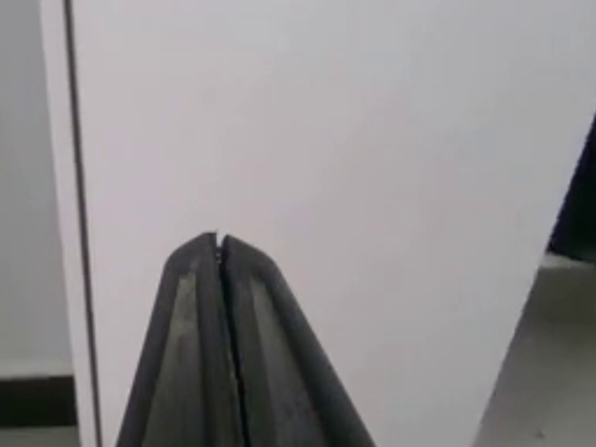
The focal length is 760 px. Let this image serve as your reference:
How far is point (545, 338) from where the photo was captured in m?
0.84

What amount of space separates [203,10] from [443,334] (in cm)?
26.2

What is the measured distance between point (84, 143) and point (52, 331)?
0.46 metres

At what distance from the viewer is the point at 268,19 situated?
391 mm

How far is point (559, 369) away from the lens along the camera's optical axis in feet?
2.67

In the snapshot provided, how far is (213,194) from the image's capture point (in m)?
0.45

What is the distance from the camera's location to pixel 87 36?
377 millimetres

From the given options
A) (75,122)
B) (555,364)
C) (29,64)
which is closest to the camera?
(75,122)

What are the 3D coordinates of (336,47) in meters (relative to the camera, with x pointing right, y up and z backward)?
(0.017, 0.088, -0.406)

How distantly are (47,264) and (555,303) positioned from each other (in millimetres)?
539

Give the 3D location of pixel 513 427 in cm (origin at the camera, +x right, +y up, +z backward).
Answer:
(19.7, -19.2, -74.7)

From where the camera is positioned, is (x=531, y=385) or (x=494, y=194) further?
(x=531, y=385)

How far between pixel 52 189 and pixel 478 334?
0.41 m

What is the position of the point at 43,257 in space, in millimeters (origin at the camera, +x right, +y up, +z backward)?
(-262, -34, -762)

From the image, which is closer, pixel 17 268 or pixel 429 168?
pixel 429 168

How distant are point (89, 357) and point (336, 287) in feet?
0.55

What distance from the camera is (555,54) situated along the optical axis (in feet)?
1.39

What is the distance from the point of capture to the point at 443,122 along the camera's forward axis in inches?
17.16

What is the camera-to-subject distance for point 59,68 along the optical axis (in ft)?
1.25

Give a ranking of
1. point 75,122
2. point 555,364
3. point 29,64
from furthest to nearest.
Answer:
point 555,364
point 29,64
point 75,122

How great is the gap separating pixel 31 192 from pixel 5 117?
80 mm

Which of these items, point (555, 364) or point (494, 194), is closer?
point (494, 194)

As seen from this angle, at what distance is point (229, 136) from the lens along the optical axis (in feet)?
1.40
